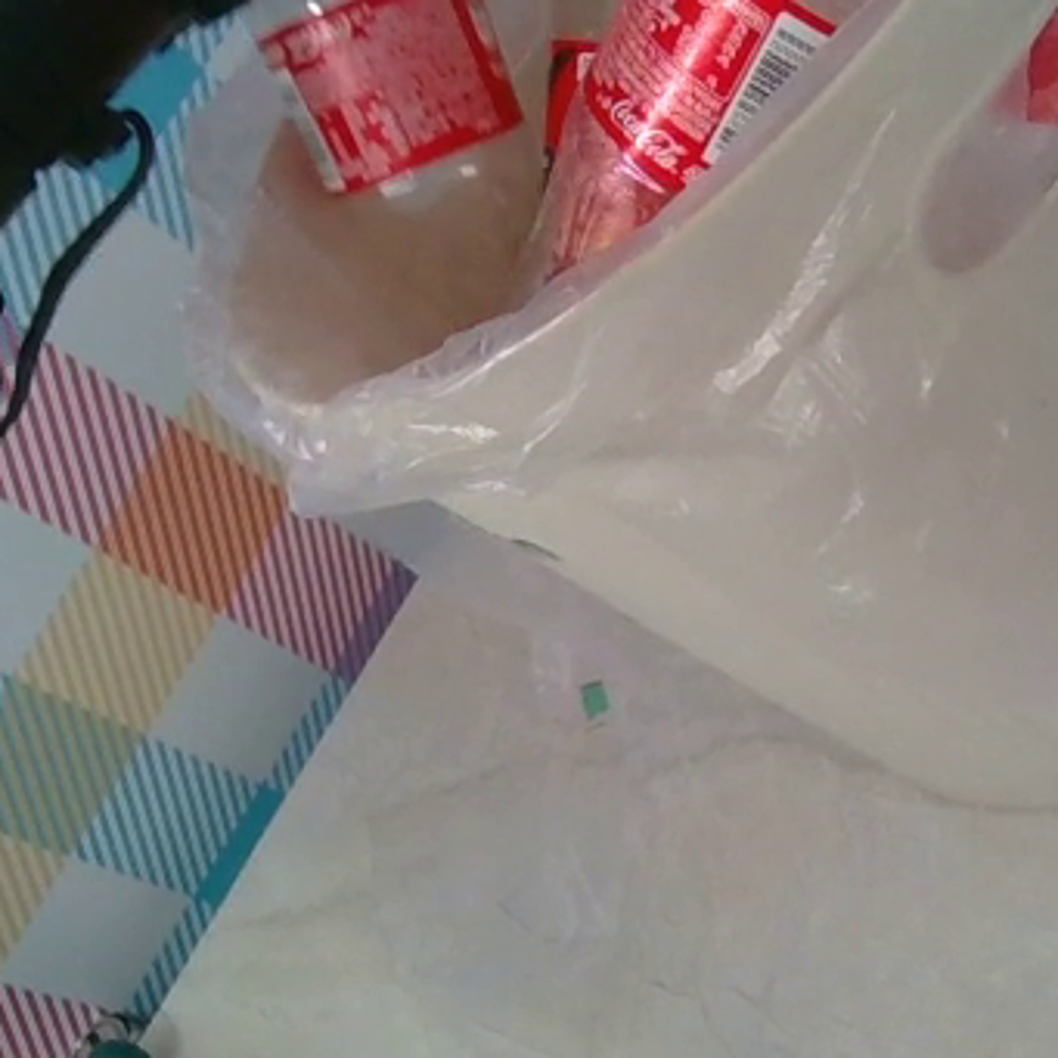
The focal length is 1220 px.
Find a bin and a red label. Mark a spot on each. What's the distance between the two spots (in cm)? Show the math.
Bin: pixel (1003, 516), depth ≈ 28.9 cm
Red label: pixel (395, 76), depth ≈ 31.7 cm
Gap across the image ≈ 19.2 cm
Depth gap = 31.7 - 28.9 = 2.8 cm
Total distance = sqrt(gap across the image^2 + depth gap^2) = sqrt(19.2^2 + 2.8^2) = 19.4 cm
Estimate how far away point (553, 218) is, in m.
0.289
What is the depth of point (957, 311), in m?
0.243
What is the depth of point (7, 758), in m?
0.703
